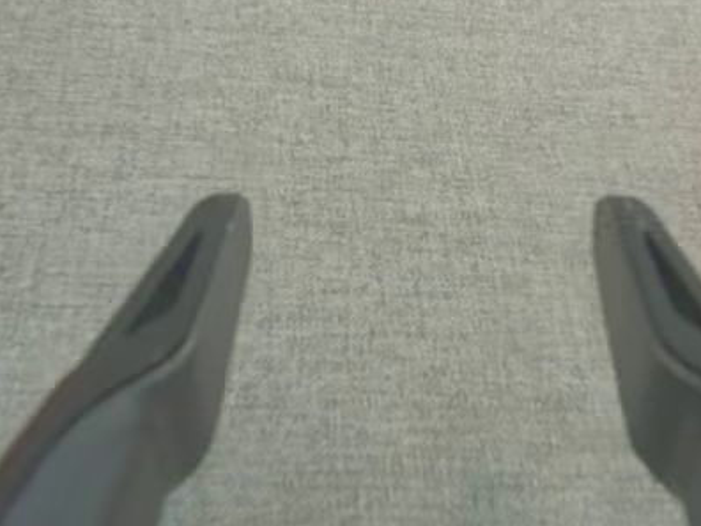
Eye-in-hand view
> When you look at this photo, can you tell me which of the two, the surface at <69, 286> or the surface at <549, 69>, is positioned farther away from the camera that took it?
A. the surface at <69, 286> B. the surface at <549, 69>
B
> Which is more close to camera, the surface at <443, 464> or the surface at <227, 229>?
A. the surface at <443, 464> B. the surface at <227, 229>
B
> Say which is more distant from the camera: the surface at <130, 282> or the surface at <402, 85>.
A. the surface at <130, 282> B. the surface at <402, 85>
B
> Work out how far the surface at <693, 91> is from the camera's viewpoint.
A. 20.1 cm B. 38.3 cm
A
